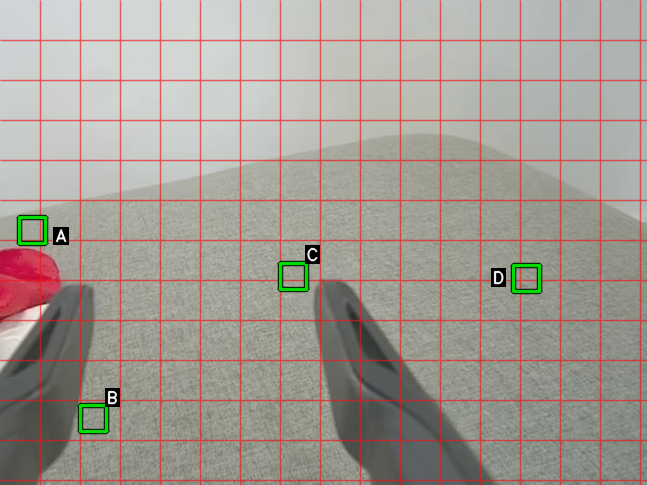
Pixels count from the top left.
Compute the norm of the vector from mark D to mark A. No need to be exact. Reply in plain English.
As the crow flies, mark D to mark A is 12 inches.
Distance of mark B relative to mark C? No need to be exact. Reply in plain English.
The vector from mark C to mark B has a length of 5 inches.
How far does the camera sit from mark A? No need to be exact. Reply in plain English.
In camera coordinates, mark A has a depth of 14 inches.
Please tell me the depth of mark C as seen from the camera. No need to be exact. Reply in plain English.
The camera sees mark C at a depth of 12 inches.
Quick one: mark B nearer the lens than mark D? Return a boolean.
true
